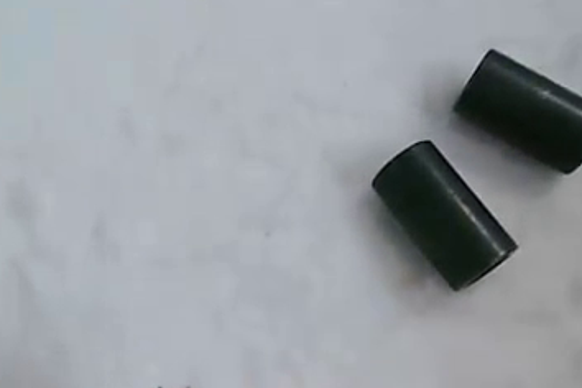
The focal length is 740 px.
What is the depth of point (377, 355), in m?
0.176
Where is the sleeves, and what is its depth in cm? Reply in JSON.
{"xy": [443, 214], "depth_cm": 18.1}
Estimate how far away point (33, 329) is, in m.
0.185
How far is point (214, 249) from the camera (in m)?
0.188
